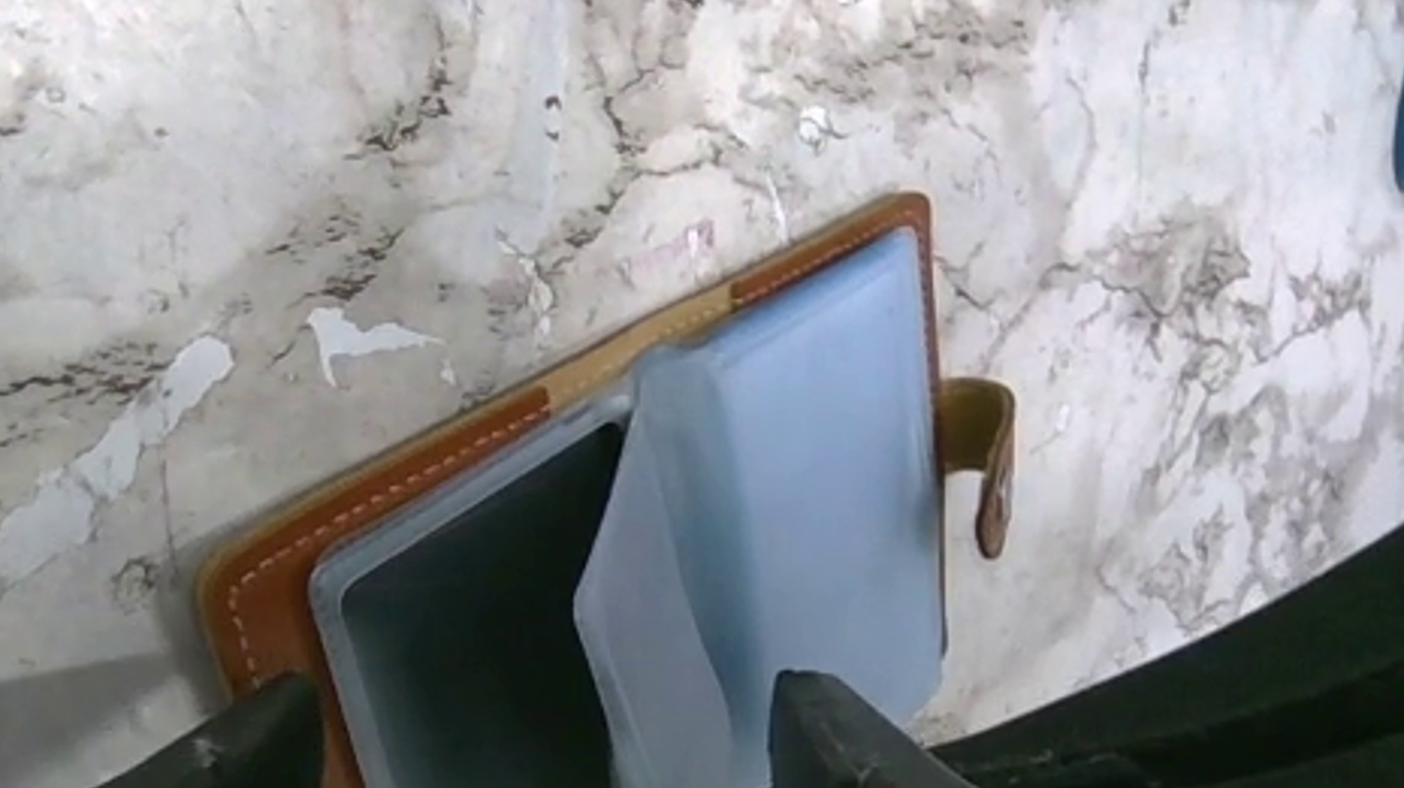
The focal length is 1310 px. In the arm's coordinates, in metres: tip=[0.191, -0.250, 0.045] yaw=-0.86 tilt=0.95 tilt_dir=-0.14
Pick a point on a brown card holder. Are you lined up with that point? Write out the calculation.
Brown card holder: pixel (252, 593)
Spot straight below the gripper: (382, 627)
Gap right in the picture ≈ -0.018 m
Gap up in the picture ≈ 0.009 m
Picture right, in the arm's axes = (cos(yaw), sin(yaw)) = (cos(-0.86), sin(-0.86)) = (0.652, -0.758)
Picture up, in the arm's axes = (-sin(yaw), cos(yaw)) = (0.758, 0.652)
Move = gap right × picture right + gap up × picture up = -0.018 × (0.652, -0.758) + 0.009 × (0.758, 0.652) = (-0.005, 0.020) m
Goal = tip + move = (0.191, -0.250) + (-0.005, 0.020) = (0.186, -0.230) m
Length of the move = √((-0.005)² + 0.020²) = 0.021 m
Lined up (within 0.02 m)? 0.021 ≥ 0.02, so no
